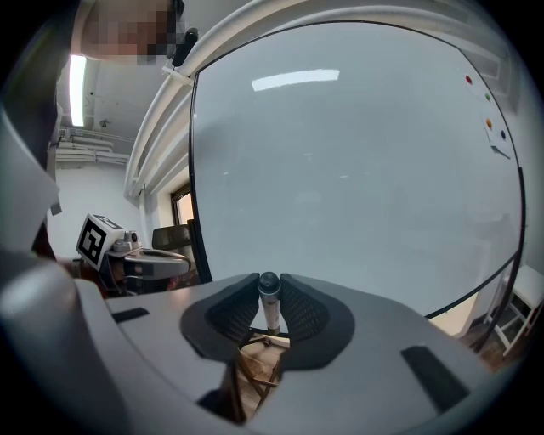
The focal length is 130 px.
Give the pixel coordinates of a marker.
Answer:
(269, 304)

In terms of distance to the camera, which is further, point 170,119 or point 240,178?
point 170,119

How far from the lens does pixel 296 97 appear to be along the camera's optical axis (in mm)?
207

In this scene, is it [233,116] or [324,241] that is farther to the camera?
[233,116]

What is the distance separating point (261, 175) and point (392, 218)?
0.815ft

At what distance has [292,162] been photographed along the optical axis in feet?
0.72

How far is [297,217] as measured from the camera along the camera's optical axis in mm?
223

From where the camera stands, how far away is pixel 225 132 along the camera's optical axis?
262mm

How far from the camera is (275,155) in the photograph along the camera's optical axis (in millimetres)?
229

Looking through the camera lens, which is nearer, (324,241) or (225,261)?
(324,241)

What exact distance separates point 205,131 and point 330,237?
0.39m

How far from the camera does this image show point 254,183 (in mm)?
246

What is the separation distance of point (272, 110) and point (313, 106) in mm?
83

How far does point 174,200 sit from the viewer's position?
79.74 inches

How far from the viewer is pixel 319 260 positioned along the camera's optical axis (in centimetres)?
21.5

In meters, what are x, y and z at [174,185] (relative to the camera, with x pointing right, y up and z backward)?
(-1.544, 0.439, -1.720)

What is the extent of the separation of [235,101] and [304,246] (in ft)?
1.21

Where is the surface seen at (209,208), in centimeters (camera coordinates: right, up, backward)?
(-15.0, 1.2, -28.9)
